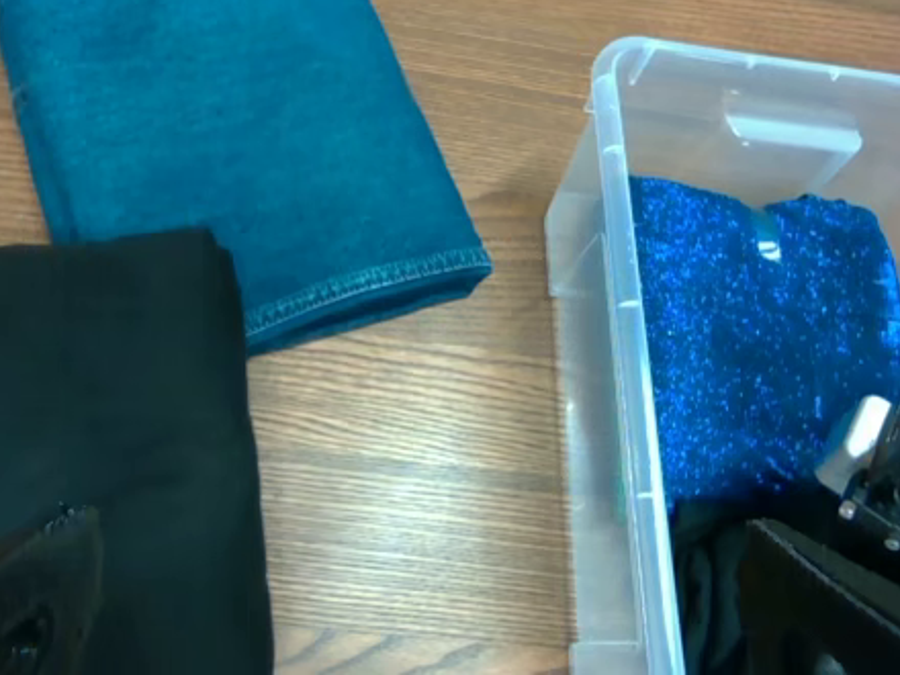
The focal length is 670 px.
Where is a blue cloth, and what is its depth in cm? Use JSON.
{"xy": [215, 105], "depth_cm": 38.3}
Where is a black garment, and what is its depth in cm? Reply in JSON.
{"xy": [88, 412], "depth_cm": 29.8}
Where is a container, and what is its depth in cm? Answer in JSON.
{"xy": [766, 129], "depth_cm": 38.5}
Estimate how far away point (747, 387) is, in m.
0.375
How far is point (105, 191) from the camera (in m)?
0.361
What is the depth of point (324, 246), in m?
0.365
